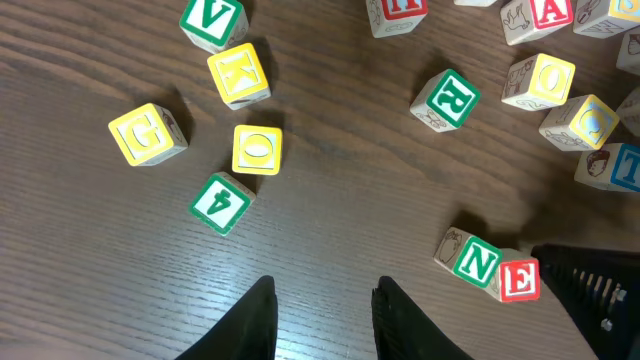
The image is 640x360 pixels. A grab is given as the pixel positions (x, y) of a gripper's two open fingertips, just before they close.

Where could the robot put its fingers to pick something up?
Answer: [[215, 139], [302, 165]]

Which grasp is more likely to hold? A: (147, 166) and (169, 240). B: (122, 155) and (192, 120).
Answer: B

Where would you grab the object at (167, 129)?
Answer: [[141, 178], [175, 97]]

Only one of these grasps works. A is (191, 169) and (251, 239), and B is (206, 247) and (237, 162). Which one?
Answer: A

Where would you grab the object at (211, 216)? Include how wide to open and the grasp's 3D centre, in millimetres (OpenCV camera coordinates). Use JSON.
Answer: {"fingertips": [[195, 178], [257, 222]], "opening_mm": 52, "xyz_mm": [-66, 14, 227]}

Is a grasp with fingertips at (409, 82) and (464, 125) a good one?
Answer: Yes

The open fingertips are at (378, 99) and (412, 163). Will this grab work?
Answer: No

